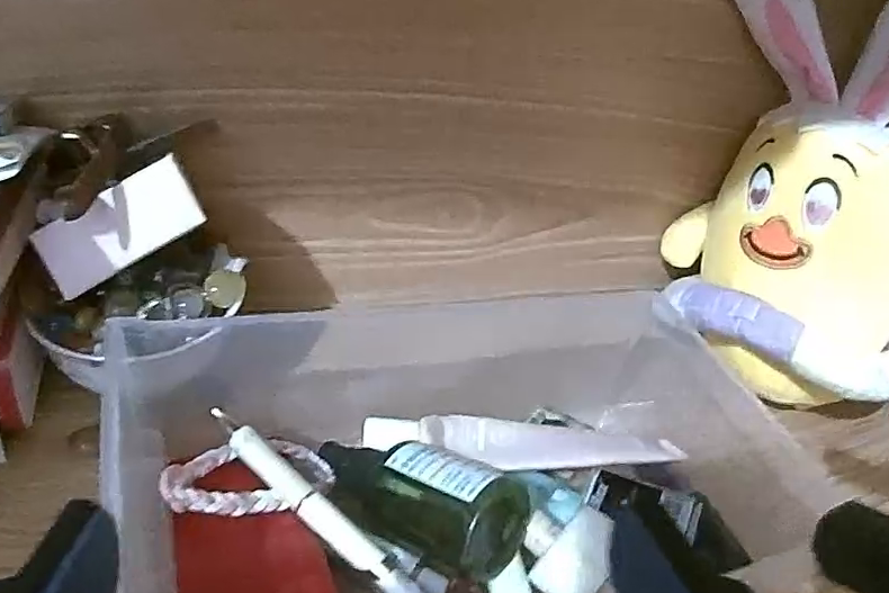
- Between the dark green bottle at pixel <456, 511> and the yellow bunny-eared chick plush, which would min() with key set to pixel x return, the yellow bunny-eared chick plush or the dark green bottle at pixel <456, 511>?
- The dark green bottle.
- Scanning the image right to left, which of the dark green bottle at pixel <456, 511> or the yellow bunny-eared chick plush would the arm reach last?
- The dark green bottle.
